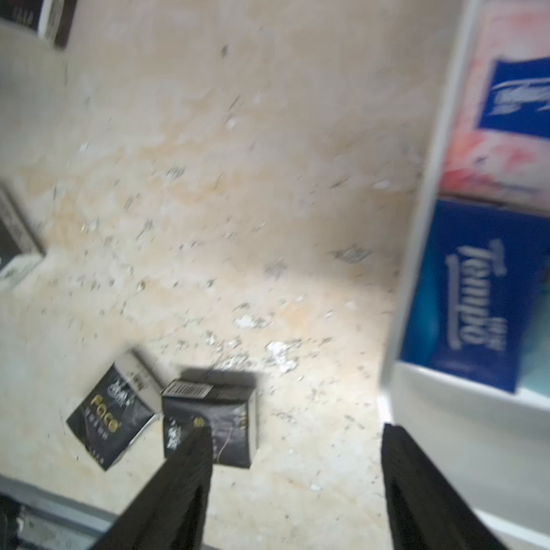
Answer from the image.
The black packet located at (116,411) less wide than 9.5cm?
yes
